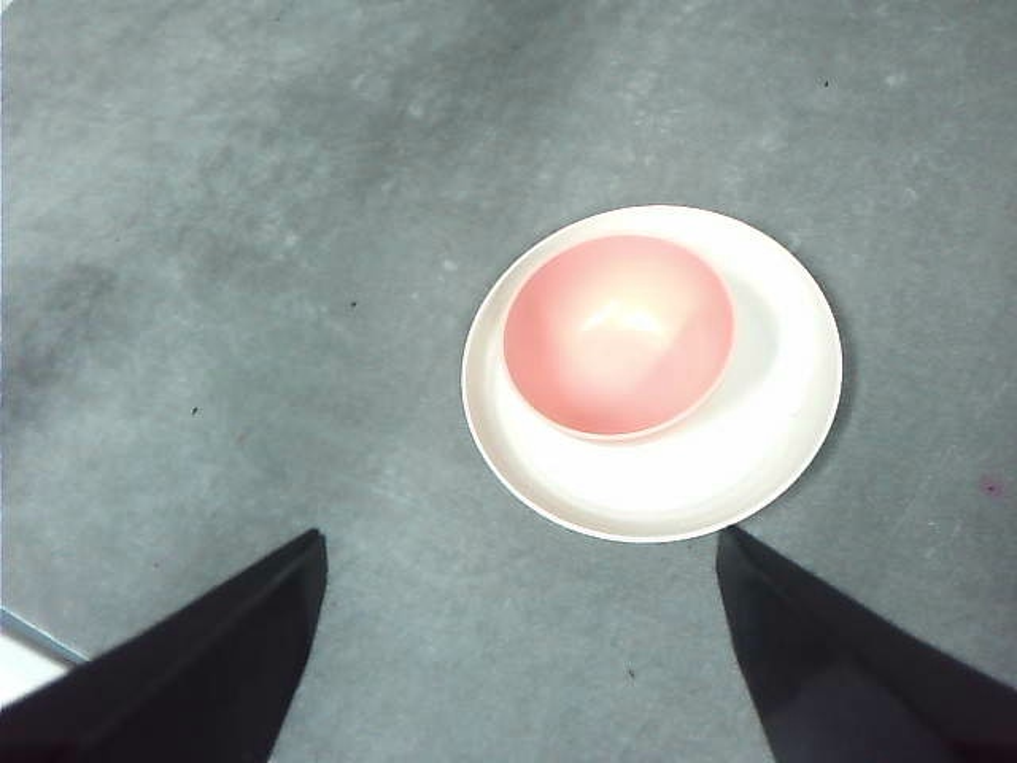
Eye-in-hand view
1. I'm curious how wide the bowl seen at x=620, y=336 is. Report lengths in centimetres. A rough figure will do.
Something like 12 cm.
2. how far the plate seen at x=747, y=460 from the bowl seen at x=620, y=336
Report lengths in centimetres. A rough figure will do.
Around 10 cm.
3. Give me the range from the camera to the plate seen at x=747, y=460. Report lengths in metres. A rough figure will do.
It's roughly 0.37 m from the lens.
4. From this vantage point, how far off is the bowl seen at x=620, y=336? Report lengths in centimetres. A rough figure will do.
43 cm.
